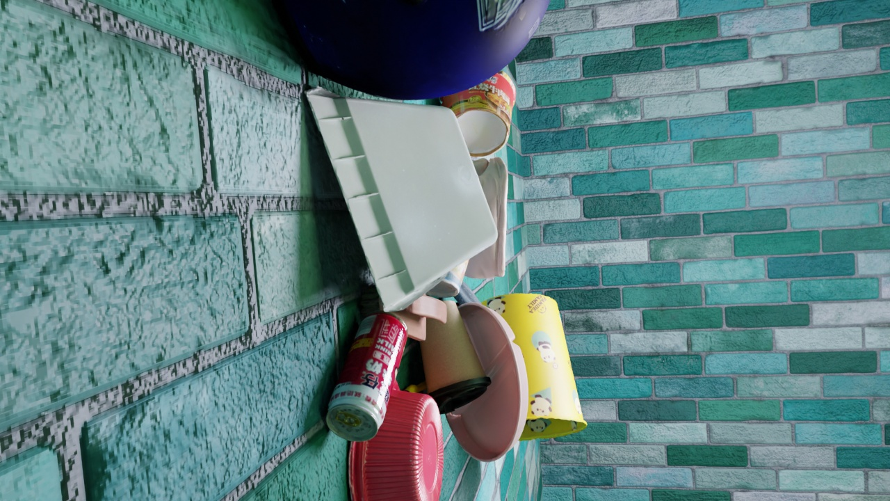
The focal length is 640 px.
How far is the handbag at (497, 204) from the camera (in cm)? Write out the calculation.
Opposite edges: (494, 157), (485, 278)
Physical span across the view ≈ 21.4 cm
Span in the image = sqrt((494 - 485)^2 + (278 - 157)^2) = 121 px
Distance = focal length * physical span / span in the image = 640 * 21.4 / 121 = 113.2 cm
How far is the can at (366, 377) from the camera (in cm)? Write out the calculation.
Opposite edges: (391, 315), (346, 440)
Physical span across the view ≈ 13.2 cm
Span in the image = sqrt((391 - 346)^2 + (440 - 315)^2) = 133 px
Distance = focal length * physical span / span in the image = 640 * 13.2 / 133 = 63.5 cm
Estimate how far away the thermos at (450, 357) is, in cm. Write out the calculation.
Opposite edges: (428, 319), (466, 404)
Physical span across the view ≈ 12.9 cm
Span in the image = sqrt((466 - 428)^2 + (404 - 319)^2) = 93 px
Distance = focal length * physical span / span in the image = 640 * 12.9 / 93 = 88.8 cm
